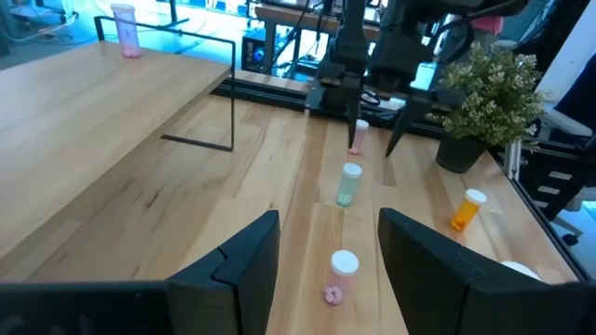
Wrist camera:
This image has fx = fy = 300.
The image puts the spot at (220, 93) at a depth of 69.9 cm.
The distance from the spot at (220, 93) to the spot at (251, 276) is 68.4 cm.
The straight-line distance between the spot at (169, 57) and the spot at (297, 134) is 26.8 cm.
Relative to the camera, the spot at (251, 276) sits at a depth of 6.9 cm.
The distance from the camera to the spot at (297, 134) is 60.3 cm.
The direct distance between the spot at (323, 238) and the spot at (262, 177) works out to 14.6 cm.
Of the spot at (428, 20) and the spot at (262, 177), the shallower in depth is the spot at (428, 20).
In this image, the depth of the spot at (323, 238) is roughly 39.0 cm.
